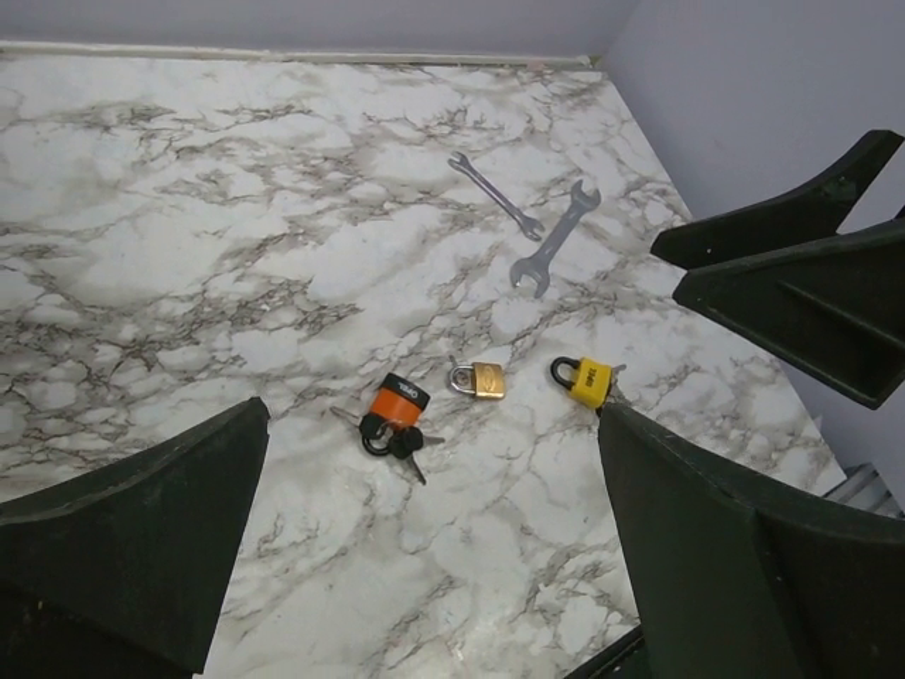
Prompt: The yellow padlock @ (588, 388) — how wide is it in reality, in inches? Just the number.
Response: 2.6

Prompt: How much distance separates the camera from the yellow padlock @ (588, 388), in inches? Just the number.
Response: 23.1

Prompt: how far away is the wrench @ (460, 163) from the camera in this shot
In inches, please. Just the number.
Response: 27.0

